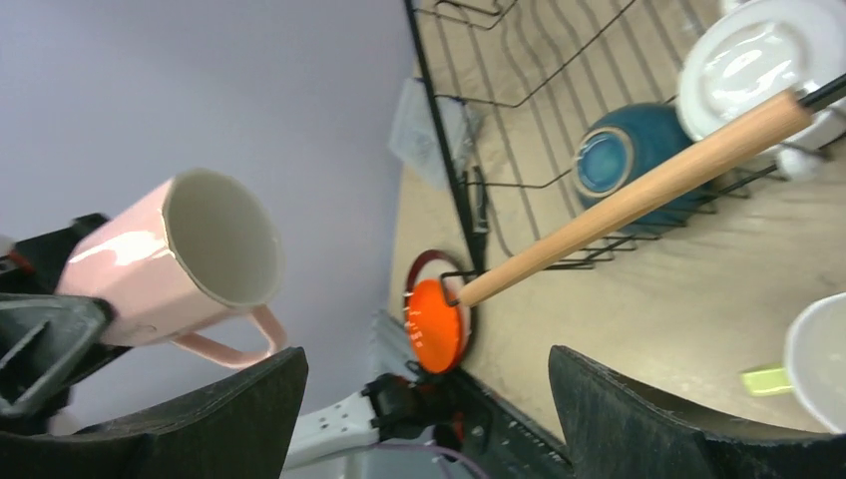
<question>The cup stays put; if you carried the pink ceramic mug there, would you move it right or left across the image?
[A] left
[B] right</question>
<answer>[B]</answer>
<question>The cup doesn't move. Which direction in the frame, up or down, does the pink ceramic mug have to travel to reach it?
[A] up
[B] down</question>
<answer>[B]</answer>
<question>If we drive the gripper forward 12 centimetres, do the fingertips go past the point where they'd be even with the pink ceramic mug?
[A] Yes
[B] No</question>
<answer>[A]</answer>
